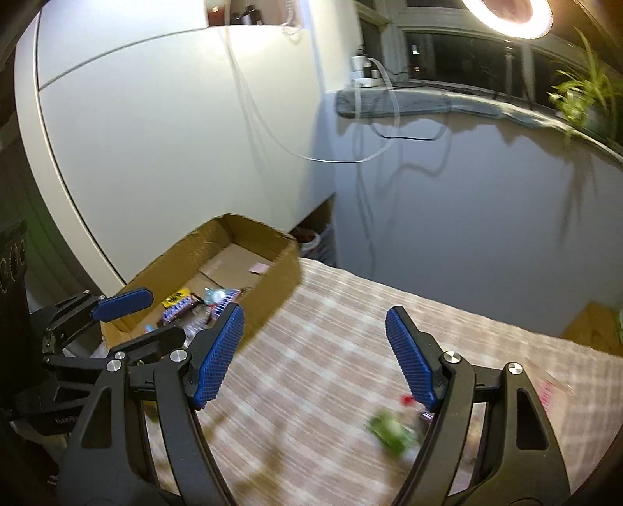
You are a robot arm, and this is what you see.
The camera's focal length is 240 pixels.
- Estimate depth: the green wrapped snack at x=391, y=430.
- 6.0 inches.
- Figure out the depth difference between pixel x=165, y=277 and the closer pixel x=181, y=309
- 1.6 inches.
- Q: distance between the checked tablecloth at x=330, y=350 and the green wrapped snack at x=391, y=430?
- 4.1 inches.
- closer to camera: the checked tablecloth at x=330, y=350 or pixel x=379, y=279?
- The checked tablecloth at x=330, y=350.
